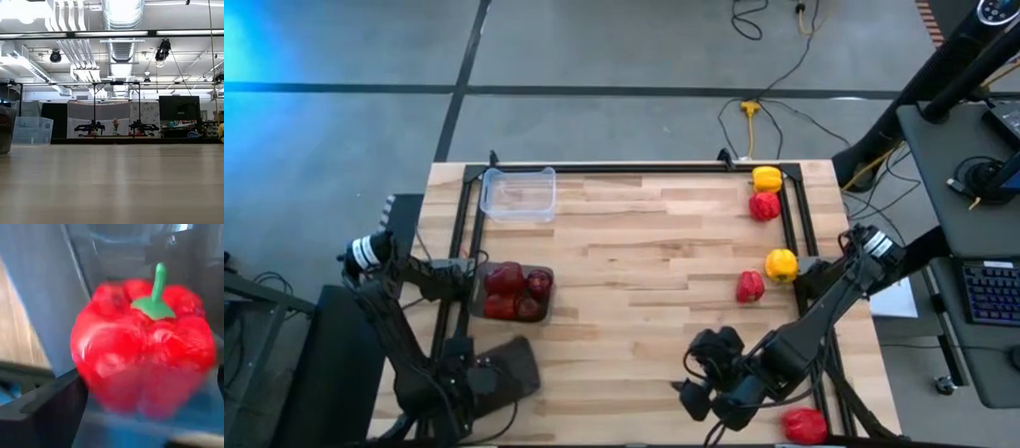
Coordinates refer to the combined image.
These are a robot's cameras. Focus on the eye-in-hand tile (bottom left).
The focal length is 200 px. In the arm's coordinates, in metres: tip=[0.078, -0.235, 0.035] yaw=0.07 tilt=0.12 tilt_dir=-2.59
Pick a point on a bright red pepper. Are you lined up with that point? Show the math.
Bright red pepper: at (144, 351)
Going straight down, the gripper lands at: (155, 373)
Gap right in the picture ~ -0.005 m
Gap up in the picture ~ 0.023 m
Picture right, in the arm's axes = (cos(yaw), sin(yaw)) = (cos(0.07), sin(0.07)) = (0.998, 0.070)
Picture up, in the arm's axes = (-sin(yaw), cos(yaw)) = (-0.070, 0.998)
Move = gap right * picture right + gap up * picture up = -0.005 * (0.998, 0.070) + 0.023 * (-0.070, 0.998) = (-0.007, 0.023) m
Goal = tip + move = (0.078, -0.235) + (-0.007, 0.023) = (0.071, -0.212) m
Length of the move = sqrt((-0.007)**2 + 0.023**2) = 0.024 m
Lined up (within 0.02 m)? 0.024 >= 0.02, so no
